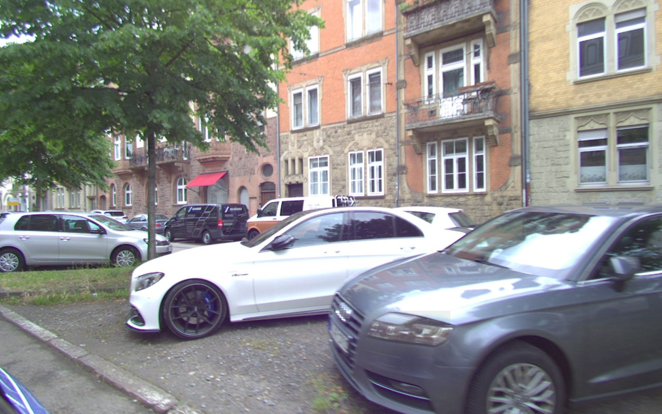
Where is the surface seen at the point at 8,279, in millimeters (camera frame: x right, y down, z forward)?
(-6524, 1417, 7391)

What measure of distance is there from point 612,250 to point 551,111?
1231 cm

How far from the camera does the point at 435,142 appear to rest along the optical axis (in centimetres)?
1508

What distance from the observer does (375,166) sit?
1689 cm

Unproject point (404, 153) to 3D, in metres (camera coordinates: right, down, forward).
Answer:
(3.07, -2.20, 15.87)

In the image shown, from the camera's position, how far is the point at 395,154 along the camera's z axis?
16244 millimetres

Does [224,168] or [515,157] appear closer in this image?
[515,157]

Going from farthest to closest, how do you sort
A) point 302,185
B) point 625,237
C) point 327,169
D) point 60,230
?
1. point 302,185
2. point 327,169
3. point 60,230
4. point 625,237

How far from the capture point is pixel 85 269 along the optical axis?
887cm

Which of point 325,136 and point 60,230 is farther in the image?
point 325,136

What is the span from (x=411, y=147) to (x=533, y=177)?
15.2 feet

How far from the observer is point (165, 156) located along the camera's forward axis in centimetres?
2624

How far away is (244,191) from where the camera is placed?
22.5 m

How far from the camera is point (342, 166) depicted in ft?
58.8

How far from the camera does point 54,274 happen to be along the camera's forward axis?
7735 mm

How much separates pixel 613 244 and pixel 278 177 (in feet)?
60.8

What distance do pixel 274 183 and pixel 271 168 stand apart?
6.81 ft

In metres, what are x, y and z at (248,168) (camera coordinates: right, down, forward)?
(-4.86, -2.17, 21.96)

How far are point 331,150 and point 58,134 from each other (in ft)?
41.1

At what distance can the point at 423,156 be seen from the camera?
50.5 feet

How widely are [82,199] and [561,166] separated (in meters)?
39.7

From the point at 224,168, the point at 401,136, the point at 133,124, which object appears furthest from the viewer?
the point at 224,168

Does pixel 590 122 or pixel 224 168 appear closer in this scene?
pixel 590 122
